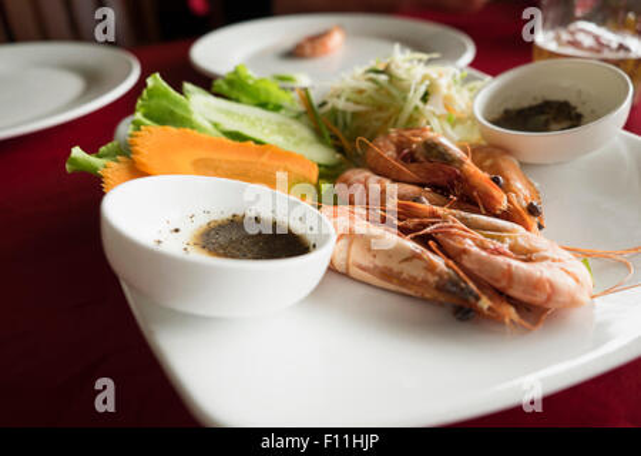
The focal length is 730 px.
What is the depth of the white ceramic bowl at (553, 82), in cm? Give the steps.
Endpoints: (480, 129), (633, 90)
True size ≈ 8.5 cm
Apparent size = √((633 - 480)² + (129 - 90)²) = 158 px
Distance = focal length · true size / apparent size = 730 · 8.5 / 158 = 39.3 cm
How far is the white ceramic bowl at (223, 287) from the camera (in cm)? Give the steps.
Endpoints: (100, 234), (331, 258)
True size ≈ 9.0 cm
Apparent size = √((331 - 100)² + (258 - 234)²) = 232 px
Distance = focal length · true size / apparent size = 730 · 9.0 / 232 = 28.3 cm
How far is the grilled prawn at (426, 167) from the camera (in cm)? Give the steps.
Endpoints: (360, 140), (505, 194)
True size ≈ 8.0 cm
Apparent size = √((505 - 360)² + (194 - 140)²) = 155 px
Distance = focal length · true size / apparent size = 730 · 8.0 / 155 = 37.7 cm
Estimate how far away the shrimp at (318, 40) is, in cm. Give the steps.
Endpoints: (291, 55), (345, 35)
True size ≈ 4.5 cm
Apparent size = √((345 - 291)² + (55 - 35)²) = 58 px
Distance = focal length · true size / apparent size = 730 · 4.5 / 58 = 56.6 cm
